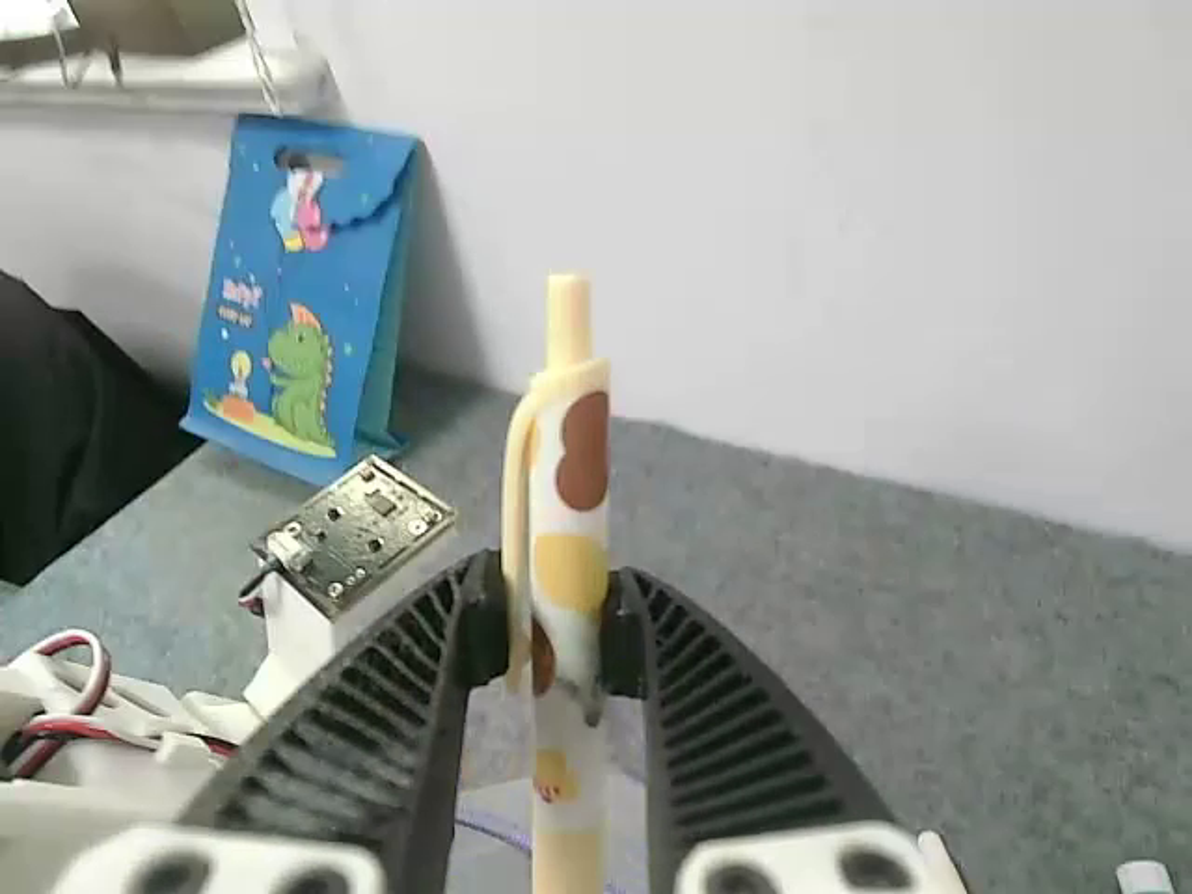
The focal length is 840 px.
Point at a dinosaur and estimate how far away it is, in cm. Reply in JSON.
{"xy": [300, 345], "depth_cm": 66.4}
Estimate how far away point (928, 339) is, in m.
0.503
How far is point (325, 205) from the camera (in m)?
0.649
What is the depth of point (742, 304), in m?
0.552
